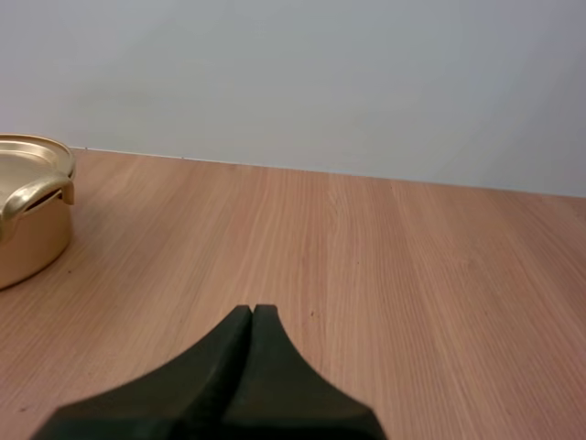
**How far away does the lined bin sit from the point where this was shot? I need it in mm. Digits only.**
lined bin not found

**Locate a pot with one point.**
x=20, y=246

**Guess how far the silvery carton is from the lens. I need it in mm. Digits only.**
not in frame

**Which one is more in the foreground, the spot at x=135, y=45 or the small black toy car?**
not in the image

**At what distance from the camera does the spot at x=288, y=201 appear? I need it in mm. Digits only.**
420

